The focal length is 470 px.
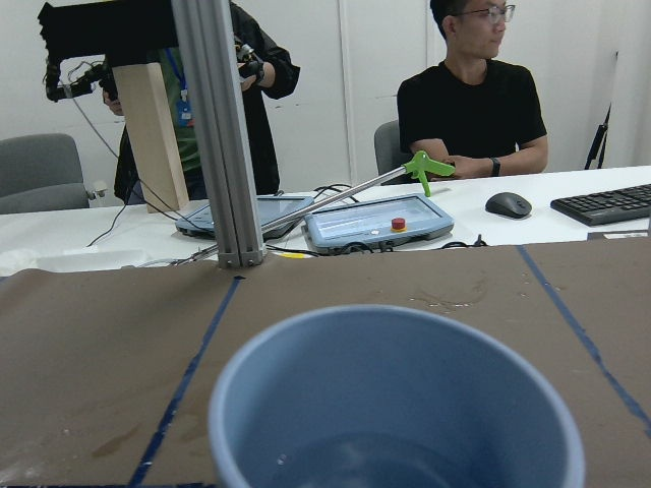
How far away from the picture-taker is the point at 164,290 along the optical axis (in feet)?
2.149

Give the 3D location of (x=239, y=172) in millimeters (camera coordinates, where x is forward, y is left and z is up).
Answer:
(637, 118, 95)

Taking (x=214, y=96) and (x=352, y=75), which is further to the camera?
(x=352, y=75)

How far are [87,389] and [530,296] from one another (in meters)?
0.489

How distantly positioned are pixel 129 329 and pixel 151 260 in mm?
487

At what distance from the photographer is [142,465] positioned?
37.2 centimetres

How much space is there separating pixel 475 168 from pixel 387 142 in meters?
0.336

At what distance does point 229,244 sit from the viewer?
67.8 centimetres

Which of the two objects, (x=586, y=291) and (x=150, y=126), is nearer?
(x=586, y=291)

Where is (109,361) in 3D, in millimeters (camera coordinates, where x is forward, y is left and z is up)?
(510, 236, -129)

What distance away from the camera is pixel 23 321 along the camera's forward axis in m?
0.608

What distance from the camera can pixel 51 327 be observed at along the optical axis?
1.926ft

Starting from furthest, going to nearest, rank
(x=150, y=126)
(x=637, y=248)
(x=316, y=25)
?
(x=316, y=25), (x=150, y=126), (x=637, y=248)

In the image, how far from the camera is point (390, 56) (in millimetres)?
2387

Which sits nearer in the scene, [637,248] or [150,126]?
[637,248]

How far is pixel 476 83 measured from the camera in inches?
56.56

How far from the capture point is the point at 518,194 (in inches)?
42.47

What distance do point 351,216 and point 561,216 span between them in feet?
1.505

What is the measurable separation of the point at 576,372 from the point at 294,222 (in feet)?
2.459

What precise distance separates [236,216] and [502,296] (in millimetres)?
366

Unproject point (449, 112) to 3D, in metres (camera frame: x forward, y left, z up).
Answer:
(1.447, -0.376, 0.401)

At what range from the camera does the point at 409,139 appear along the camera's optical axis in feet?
4.903

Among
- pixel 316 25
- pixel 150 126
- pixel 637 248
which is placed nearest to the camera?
pixel 637 248
